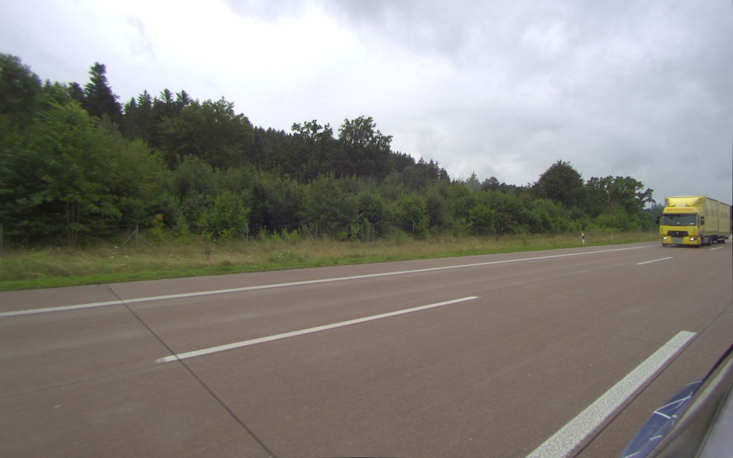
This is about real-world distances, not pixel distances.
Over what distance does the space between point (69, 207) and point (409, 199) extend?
93.4 ft

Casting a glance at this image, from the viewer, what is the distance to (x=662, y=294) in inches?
332

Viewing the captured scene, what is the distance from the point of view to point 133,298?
742 cm

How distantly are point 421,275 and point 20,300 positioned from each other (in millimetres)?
9152

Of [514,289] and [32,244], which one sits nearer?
[514,289]

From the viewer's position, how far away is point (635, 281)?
33.9ft

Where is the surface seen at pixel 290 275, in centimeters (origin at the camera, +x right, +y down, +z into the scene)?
(-208, 143, 1104)

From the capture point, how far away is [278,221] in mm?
35783

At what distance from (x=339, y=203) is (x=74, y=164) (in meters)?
19.3

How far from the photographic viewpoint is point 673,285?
31.7 feet

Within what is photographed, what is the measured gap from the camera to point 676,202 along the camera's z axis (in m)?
30.6

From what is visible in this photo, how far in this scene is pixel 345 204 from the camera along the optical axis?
34.6 m

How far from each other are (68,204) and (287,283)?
682 inches

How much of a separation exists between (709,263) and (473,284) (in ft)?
41.7

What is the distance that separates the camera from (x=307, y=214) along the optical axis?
33.8 m

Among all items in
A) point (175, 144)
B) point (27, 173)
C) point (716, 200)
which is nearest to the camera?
point (27, 173)

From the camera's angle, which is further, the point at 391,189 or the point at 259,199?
the point at 391,189

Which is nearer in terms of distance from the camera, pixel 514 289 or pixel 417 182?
pixel 514 289

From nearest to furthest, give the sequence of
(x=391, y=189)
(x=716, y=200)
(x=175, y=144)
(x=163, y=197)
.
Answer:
(x=163, y=197), (x=716, y=200), (x=391, y=189), (x=175, y=144)

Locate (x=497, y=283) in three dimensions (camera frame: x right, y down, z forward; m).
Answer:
(3.50, 1.47, 9.77)

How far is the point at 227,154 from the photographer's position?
5941cm

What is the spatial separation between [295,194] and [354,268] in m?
23.3

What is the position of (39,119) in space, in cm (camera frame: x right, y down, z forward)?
(-1940, -608, 2284)
